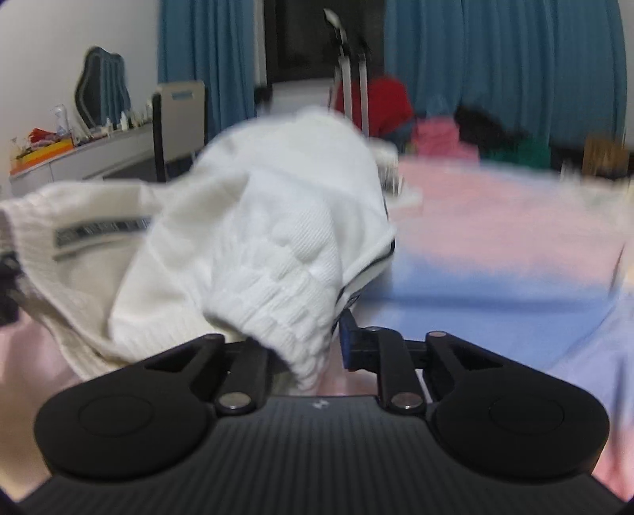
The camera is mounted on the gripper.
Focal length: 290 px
What's the range from the camera to the tripod located at (x=349, y=71)?
1) 171.5 centimetres 2) 104.1 centimetres 3) 282.7 centimetres
2

What's the range from the camera to point (x=484, y=250)?
1) 134.8 centimetres 2) 29.2 centimetres 3) 62.7 centimetres 4) 13.6 centimetres
2

What's the range from the camera to point (x=261, y=105)?
1) 179.2 centimetres 2) 89.0 centimetres
1

